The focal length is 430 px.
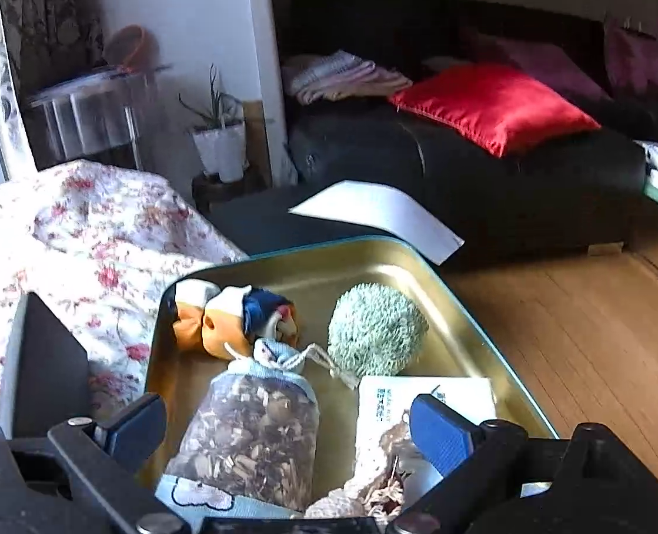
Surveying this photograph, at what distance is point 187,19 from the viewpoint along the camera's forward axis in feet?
3.183

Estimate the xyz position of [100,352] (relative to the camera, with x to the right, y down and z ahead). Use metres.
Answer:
(-0.157, 0.058, 0.271)

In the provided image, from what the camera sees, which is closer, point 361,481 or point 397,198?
point 361,481

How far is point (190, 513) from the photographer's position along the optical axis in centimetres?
15.5

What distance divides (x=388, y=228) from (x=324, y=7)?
1637 millimetres

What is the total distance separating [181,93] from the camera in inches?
40.18

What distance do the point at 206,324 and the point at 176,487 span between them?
125 mm

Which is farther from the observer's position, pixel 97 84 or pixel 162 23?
pixel 162 23

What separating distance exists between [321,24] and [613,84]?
1659mm

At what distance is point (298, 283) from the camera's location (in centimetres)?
35.2

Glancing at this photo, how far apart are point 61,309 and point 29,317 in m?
0.120

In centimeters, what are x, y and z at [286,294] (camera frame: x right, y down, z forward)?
(-3.3, 2.1, 34.3)

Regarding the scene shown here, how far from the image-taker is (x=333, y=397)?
0.253 m

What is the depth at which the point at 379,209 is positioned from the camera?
0.701 m

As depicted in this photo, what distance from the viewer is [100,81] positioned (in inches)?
29.04

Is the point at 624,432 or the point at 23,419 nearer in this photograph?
the point at 23,419

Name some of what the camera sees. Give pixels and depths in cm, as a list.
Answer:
- gold metal tray (398, 269): 35.1 cm
- black sofa (457, 158): 88.2 cm
- red cushion (492, 105): 92.1 cm
- green fuzzy ball (377, 328): 24.1 cm
- white card (385, 410): 20.6 cm
- floral bedspread (45, 258): 37.9 cm

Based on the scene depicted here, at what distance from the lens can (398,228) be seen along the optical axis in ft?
2.111
